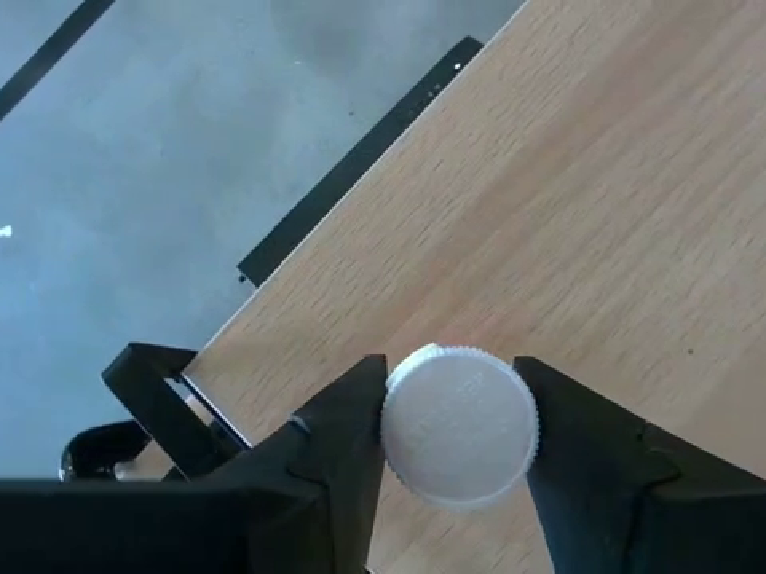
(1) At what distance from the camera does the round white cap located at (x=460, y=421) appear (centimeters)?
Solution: 8.5 centimeters
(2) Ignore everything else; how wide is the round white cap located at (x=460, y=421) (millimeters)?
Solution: 26 millimeters
